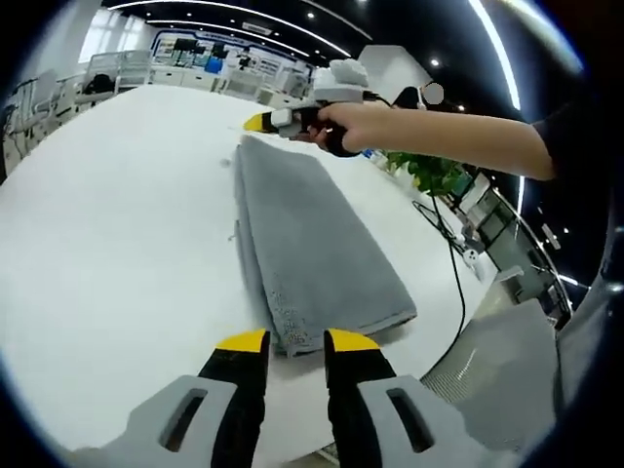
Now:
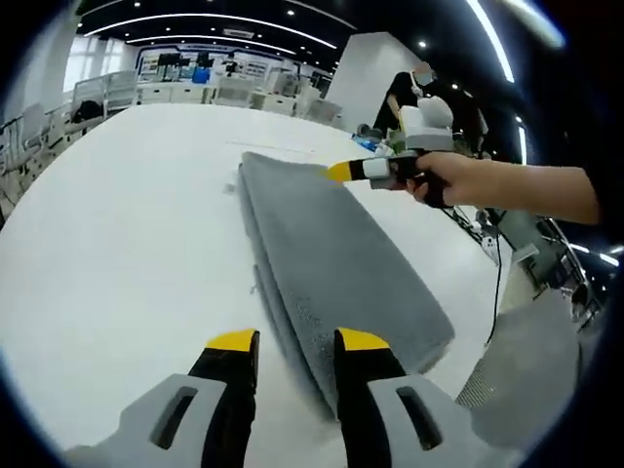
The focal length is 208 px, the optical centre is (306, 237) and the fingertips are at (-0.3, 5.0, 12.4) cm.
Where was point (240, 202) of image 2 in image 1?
[234, 178]
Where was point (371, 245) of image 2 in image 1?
[351, 236]
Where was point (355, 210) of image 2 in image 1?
[339, 203]
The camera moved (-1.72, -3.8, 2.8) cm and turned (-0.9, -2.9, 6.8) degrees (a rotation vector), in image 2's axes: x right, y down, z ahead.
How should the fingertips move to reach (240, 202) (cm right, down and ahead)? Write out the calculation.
Same point in image 1: (234, 178)
Lens distortion: too large to triangulate
Depth by eye ≈ 25.8 cm
Right of the camera ≈ -8.6 cm
Down from the camera ≈ -4.6 cm
Offset = (right, down, depth) - fingertips = (-8.6, -4.6, 25.8) - (-0.3, 5.0, 12.4) = (-8.3, -9.6, 13.4) cm
Between the fingers? no
